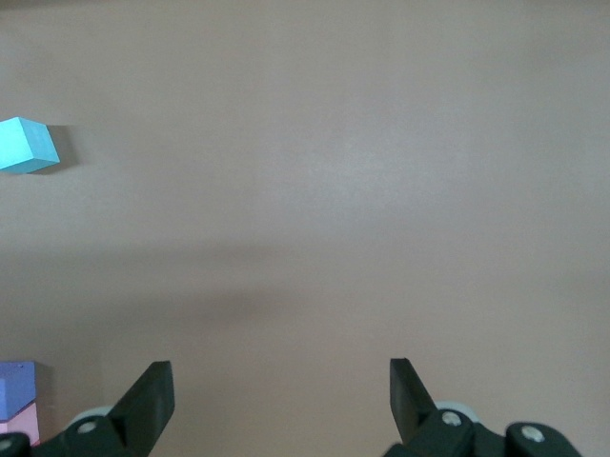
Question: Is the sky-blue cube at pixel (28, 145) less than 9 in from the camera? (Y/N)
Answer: N

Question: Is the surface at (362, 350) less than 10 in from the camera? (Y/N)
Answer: N

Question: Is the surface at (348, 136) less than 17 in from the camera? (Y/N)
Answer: N

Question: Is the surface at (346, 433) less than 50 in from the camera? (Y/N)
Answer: Y

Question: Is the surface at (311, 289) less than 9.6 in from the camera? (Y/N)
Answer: N

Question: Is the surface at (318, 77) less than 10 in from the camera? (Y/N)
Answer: N

